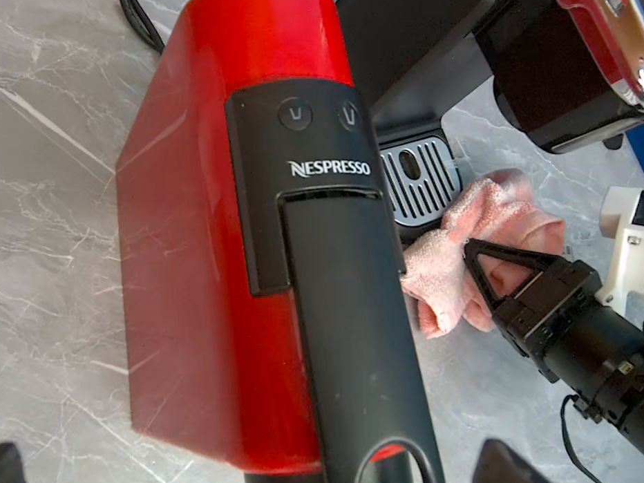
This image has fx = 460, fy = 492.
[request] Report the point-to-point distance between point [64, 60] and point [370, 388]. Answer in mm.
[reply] ~324 millimetres
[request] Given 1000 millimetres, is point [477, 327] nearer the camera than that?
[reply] Yes
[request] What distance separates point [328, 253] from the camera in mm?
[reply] ~159 millimetres
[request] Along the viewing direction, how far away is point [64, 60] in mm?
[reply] ~325 millimetres
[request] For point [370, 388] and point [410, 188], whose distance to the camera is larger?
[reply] Point [410, 188]
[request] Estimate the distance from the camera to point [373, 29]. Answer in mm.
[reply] ~355 millimetres
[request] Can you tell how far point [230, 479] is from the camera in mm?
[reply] ~316 millimetres
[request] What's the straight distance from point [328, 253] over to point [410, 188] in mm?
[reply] ~280 millimetres
